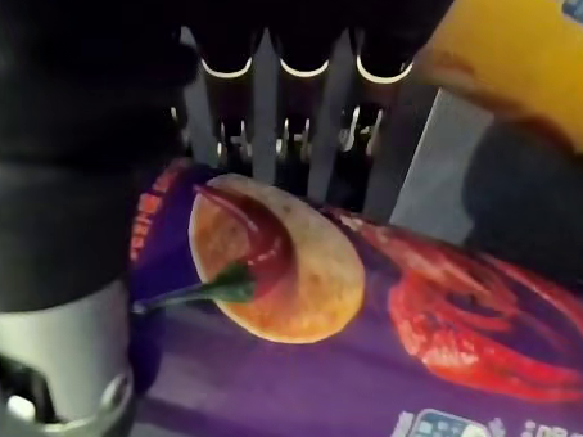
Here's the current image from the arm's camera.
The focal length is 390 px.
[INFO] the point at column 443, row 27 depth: 12.0 cm
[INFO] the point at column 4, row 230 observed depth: 4.7 cm
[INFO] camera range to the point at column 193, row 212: 9.1 cm
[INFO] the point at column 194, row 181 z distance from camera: 9.7 cm
